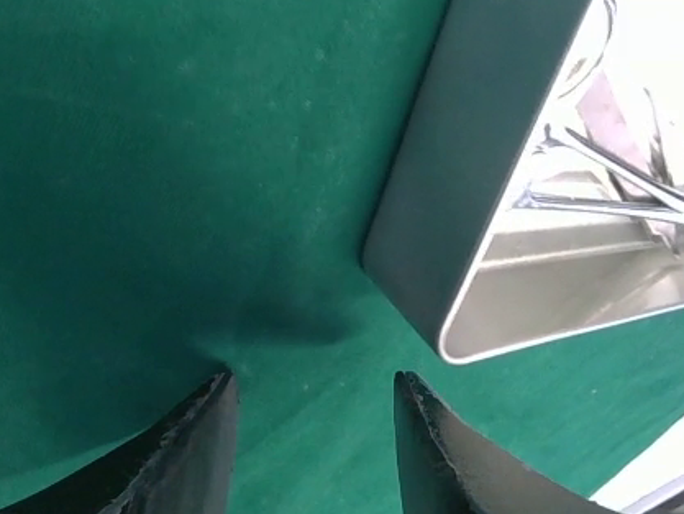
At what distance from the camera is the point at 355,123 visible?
119 millimetres

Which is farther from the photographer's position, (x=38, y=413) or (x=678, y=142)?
(x=678, y=142)

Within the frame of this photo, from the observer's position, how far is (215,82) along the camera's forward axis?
3.94 inches

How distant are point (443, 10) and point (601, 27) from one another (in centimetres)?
3.6

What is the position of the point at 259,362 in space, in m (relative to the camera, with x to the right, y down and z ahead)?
(-0.019, 0.024, 0.149)

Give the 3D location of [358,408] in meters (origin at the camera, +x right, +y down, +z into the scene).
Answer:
(0.005, 0.044, 0.186)

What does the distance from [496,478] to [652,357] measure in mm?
249

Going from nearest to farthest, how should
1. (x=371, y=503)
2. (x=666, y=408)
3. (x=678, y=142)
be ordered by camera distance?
(x=678, y=142) < (x=371, y=503) < (x=666, y=408)

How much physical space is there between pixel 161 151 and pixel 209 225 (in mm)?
18

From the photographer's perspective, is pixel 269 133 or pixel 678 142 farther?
pixel 678 142

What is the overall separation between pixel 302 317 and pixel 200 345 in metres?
0.024

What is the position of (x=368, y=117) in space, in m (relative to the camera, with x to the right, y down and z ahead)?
(0.005, -0.026, 0.120)

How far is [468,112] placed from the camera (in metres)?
0.110

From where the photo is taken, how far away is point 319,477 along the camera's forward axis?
0.200 m

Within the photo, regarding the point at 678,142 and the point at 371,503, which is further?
the point at 371,503

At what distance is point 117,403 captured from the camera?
5.23 inches

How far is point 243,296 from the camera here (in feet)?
0.436

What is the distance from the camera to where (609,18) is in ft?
0.417

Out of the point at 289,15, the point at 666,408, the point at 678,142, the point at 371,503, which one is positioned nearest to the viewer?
the point at 289,15

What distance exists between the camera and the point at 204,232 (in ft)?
0.384

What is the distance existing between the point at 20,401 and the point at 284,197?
62 mm

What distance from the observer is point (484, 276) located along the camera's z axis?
0.534 feet

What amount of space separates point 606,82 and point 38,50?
11.5 centimetres
